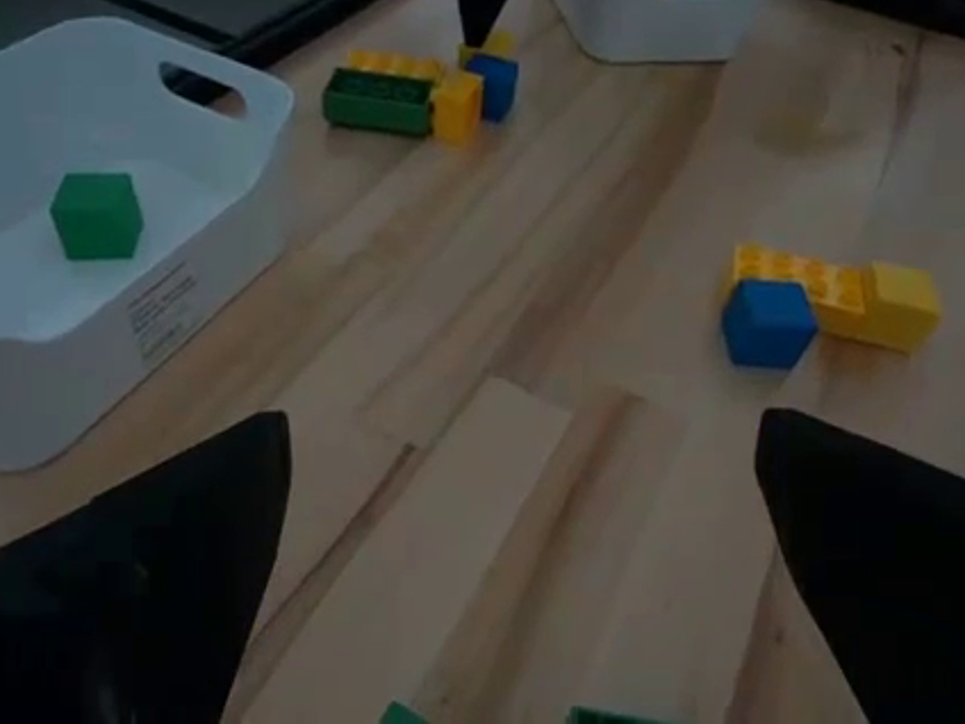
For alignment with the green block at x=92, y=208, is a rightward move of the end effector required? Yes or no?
no

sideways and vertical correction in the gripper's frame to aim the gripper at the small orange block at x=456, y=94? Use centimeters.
left: 1.6 cm, up: 3.3 cm

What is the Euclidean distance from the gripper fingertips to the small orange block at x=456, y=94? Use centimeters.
35.8 cm

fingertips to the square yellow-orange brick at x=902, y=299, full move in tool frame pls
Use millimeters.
right: 195 mm, down: 52 mm, forward: 232 mm

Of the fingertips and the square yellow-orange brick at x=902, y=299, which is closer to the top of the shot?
the square yellow-orange brick at x=902, y=299

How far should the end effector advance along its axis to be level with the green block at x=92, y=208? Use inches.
9.3 in

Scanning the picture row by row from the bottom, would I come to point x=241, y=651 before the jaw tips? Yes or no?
yes

